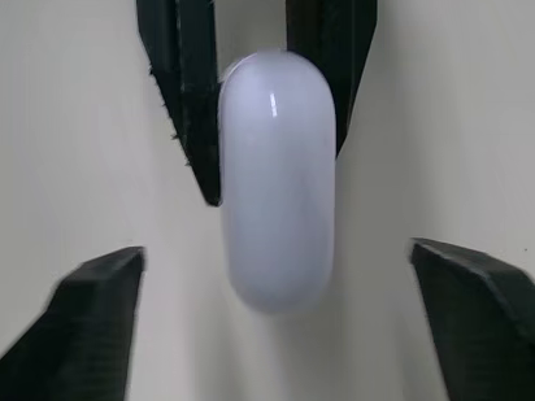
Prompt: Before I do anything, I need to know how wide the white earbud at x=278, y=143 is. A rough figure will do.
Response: 0.02 m.

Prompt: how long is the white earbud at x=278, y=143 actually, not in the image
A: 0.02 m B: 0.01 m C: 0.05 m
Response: C

